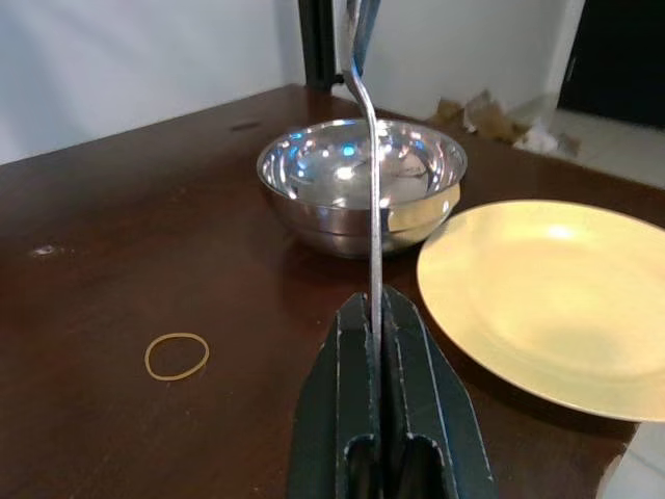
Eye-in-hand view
distance camera the spot at pixel (127, 232)
Use millimeters. Return JSON.
Answer:
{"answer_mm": 401}
How far back from the spot at pixel (176, 417) is the spot at pixel (628, 233) along the optical axis, in millimeters? Return JSON.
Answer:
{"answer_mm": 91}
how much further back is the spot at pixel (497, 260) compared to the spot at pixel (605, 363)
Use millimeters. Return JSON.
Answer:
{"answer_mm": 75}
Let me know the depth of the spot at pixel (242, 317). Use millimeters. Return JSON.
Answer:
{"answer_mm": 291}
Give me the direct distance from the spot at pixel (497, 260) to the spot at pixel (176, 417). Use millimeters. Return JSON.
Answer:
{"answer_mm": 242}
Is the spot at pixel (471, 429) at less than 90 mm from the camera? Return JSON.
Answer:
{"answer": true}
